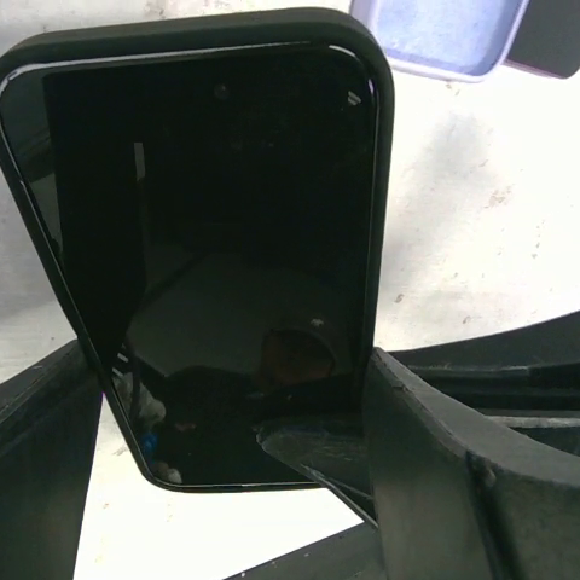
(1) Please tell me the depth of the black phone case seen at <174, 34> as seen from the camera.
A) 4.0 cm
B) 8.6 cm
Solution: B
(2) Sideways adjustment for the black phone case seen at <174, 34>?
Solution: left: 0.7 cm
